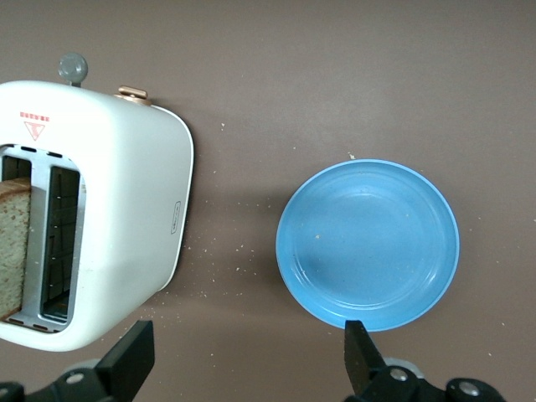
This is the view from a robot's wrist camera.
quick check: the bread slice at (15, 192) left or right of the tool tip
Left, I think.

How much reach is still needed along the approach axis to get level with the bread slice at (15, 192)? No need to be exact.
8 cm more.

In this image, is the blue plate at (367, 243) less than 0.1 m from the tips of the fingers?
nope

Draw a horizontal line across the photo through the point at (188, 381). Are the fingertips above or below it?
The fingertips appear above the point at (188, 381) in the photo.

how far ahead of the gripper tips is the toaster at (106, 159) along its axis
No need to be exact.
About 9 cm along the axis.

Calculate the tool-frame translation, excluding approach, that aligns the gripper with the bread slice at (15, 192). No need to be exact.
Move 18 cm to the left and 6 cm up.

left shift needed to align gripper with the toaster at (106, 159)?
yep

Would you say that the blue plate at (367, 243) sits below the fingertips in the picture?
Nope.

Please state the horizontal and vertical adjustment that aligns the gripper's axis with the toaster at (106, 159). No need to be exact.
The sideways and vertical offset from the gripper's axis to the toaster at (106, 159) is 11 cm to the left and 9 cm up.

